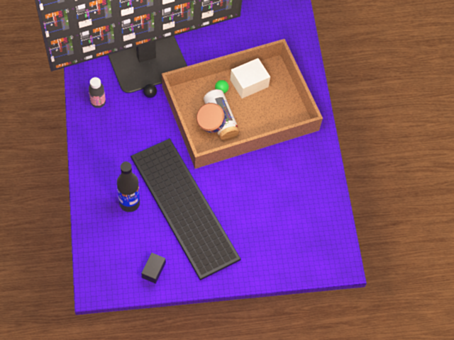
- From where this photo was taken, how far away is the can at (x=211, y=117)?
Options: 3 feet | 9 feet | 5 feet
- 9 feet
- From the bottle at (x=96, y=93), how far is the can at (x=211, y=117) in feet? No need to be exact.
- 1 foot
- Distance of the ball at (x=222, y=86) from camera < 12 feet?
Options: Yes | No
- Yes
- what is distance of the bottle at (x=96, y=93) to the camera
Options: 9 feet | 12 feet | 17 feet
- 9 feet
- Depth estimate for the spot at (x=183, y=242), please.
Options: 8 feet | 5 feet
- 8 feet
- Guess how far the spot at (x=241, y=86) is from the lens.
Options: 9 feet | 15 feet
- 9 feet
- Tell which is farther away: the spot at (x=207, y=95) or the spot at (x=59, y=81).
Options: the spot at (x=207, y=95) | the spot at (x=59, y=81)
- the spot at (x=59, y=81)
